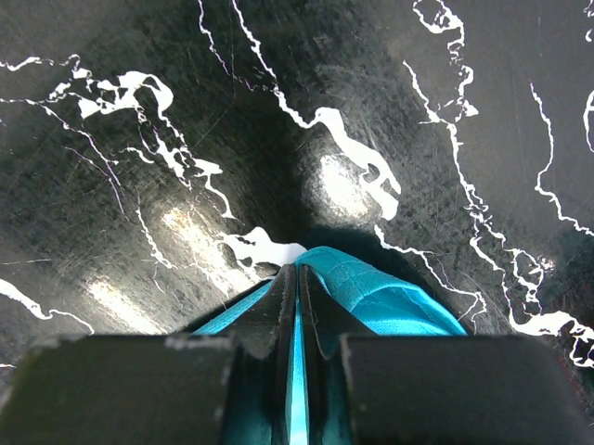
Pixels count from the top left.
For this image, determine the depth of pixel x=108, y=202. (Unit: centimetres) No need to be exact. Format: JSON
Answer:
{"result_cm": 13}
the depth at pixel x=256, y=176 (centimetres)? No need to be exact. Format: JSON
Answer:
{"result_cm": 14}
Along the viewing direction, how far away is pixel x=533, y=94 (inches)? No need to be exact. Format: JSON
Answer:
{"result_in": 5}
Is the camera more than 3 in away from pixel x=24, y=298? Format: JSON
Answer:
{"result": true}
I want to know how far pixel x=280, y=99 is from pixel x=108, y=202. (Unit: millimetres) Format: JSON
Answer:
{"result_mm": 74}
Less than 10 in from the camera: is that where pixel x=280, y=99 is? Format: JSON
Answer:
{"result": true}
